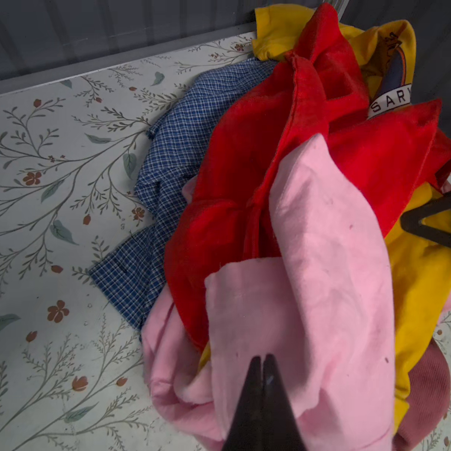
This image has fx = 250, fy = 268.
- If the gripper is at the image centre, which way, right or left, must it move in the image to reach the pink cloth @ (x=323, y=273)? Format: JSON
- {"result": "right"}
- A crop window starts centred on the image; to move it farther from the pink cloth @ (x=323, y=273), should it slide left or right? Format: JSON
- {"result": "left"}
